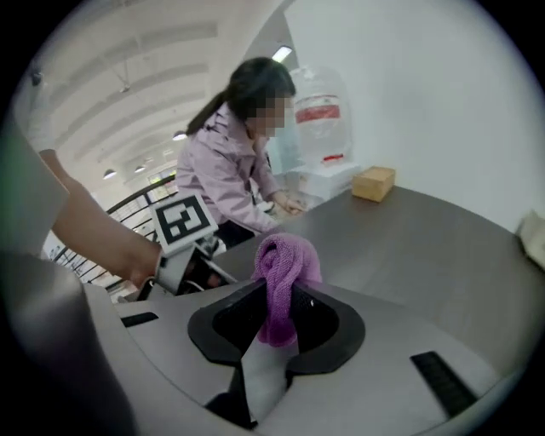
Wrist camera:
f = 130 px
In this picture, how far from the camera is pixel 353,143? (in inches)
21.4in.
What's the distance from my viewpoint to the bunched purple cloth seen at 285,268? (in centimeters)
9.5cm.
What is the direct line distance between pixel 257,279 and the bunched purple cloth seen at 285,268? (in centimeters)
2.6cm.
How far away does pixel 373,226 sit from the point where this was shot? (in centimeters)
28.6cm.
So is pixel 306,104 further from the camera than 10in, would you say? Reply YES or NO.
YES.
